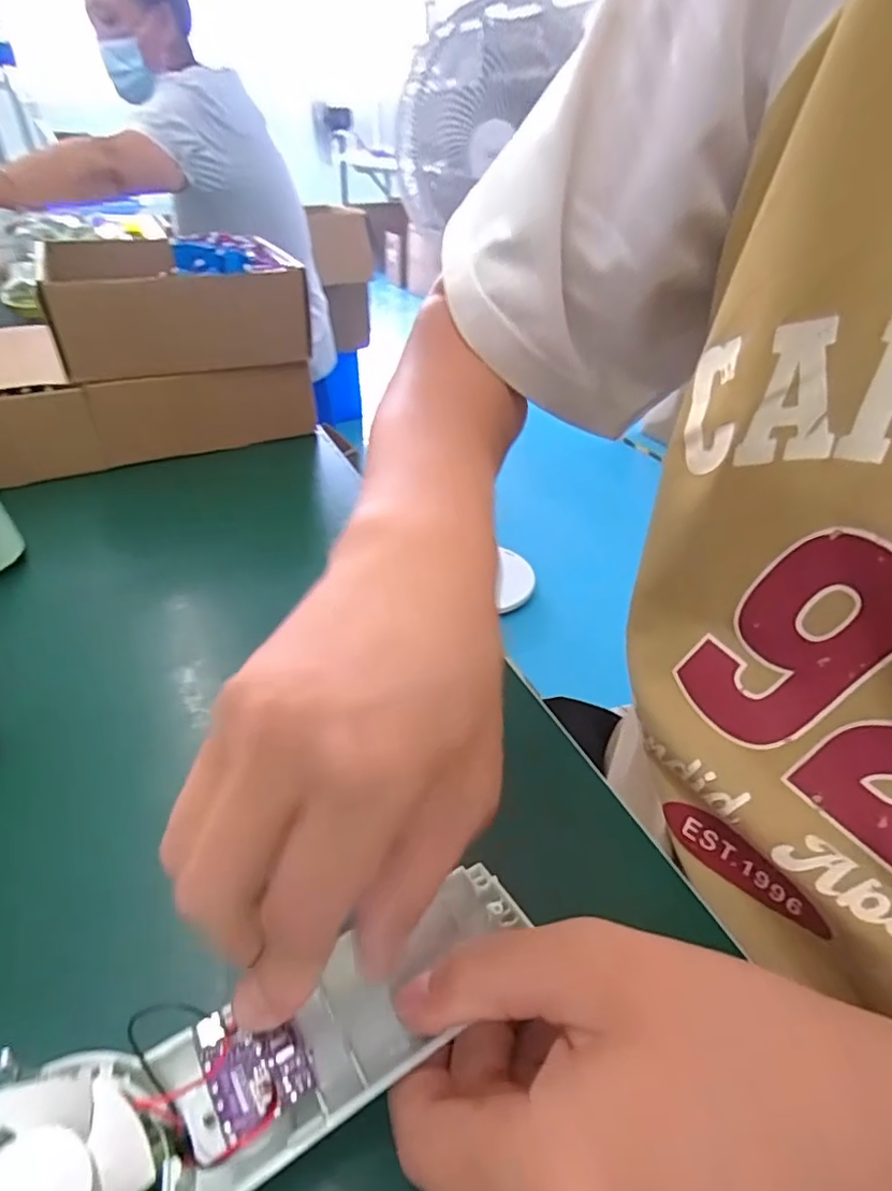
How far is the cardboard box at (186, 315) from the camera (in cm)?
55.8
